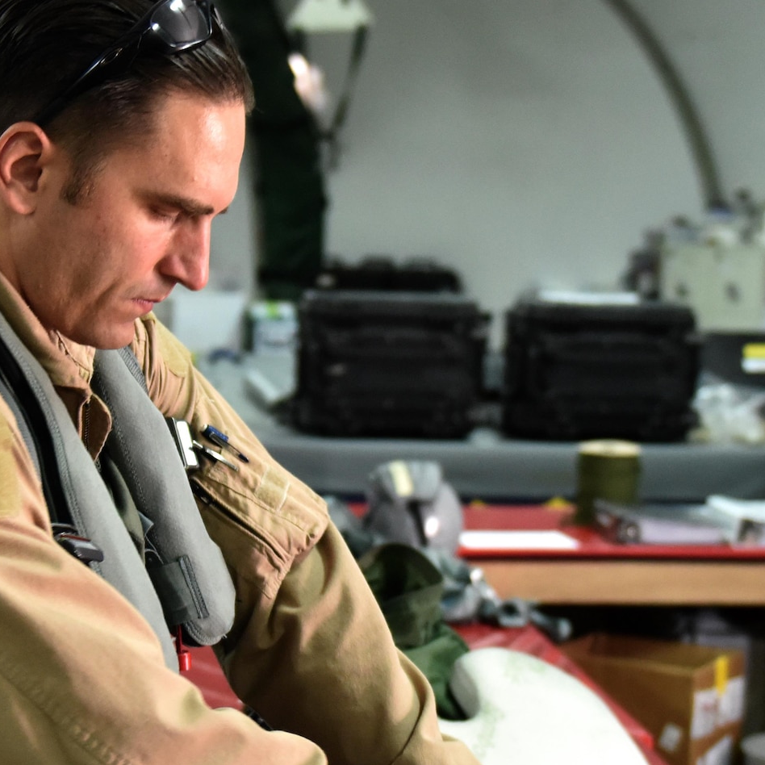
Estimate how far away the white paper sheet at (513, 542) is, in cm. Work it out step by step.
Opposite edges: (459, 541), (577, 540)
Real size ~ 29.9 cm
Size in pixels = sqrt((577 - 459)**2 + (541 - 540)**2) = 118 px
Focal length ~ 1410 px
Depth = focal length * real size / size in pixels = 1410 * 29.9 / 118 = 357.3 cm
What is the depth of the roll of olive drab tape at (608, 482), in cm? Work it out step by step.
Opposite edges: (590, 441), (590, 522)
Real size ~ 22.0 cm
Size in pixels = 522 - 441 = 81 px
Depth = focal length * real size / size in pixels = 1410 * 22.0 / 81 = 383.0 cm
